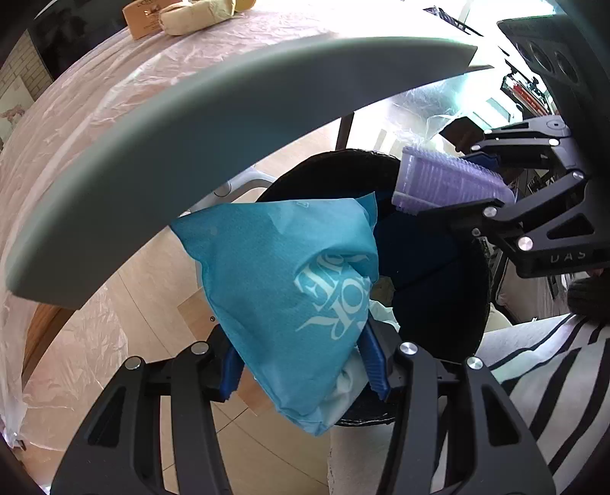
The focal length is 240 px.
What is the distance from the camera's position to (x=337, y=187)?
184mm

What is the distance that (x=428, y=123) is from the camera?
32.5 cm

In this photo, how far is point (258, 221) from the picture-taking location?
2.82 inches

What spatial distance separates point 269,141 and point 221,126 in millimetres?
19

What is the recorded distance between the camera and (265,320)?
68 mm

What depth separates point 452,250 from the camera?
0.18 meters

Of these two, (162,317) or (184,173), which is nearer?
(184,173)

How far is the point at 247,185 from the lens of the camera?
0.69 m

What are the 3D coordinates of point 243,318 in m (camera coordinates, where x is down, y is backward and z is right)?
(0.022, -0.069, -0.018)

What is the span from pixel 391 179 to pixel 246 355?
0.17 m

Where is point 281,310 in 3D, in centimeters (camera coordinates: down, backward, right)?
(1.8, -6.8, -0.6)

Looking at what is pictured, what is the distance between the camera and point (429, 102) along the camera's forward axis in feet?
0.98

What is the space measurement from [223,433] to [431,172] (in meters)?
0.91

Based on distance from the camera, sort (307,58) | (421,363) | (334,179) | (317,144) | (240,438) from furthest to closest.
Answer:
(317,144) → (240,438) → (334,179) → (421,363) → (307,58)

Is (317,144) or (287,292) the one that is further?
(317,144)

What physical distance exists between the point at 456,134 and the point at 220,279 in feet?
2.30

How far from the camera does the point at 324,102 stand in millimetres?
63

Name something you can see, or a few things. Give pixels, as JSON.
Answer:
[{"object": "round black-lined trash bin", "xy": [438, 304]}, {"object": "striped sleeve", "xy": [552, 380]}]
